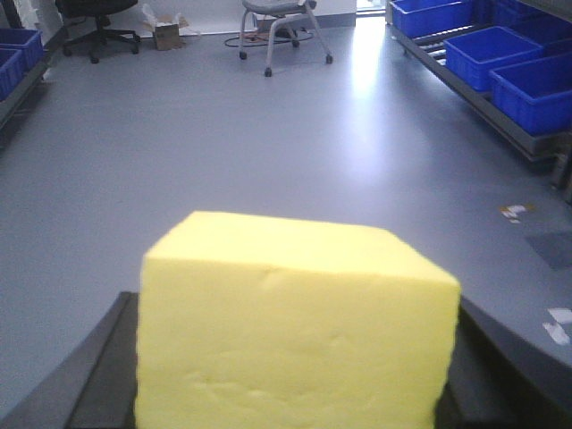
<question>depth of point 455,294
(in cm) Round it.</question>
<answer>9 cm.</answer>
<question>What is the range offset of point 556,46 behind point 402,373 (cm)? Round it.</question>
<answer>198 cm.</answer>
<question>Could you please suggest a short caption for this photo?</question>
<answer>Yellow block held above a grey floor</answer>
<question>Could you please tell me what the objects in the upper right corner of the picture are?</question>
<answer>Blue plastic bins on a rack</answer>
<question>distance camera the yellow foam block at 295,305
(in cm) Round it.</question>
<answer>8 cm.</answer>
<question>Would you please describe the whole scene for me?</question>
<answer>A large pale yellow block fills the lower middle of the view, with dark, blurry shapes on either side of it. Beyond it is a wide, smooth grey floor, with blue bins on racks along the right and more blue bins at the upper left. Chair or stool bases with wheels and a small cardboard box can be seen near the top.</answer>
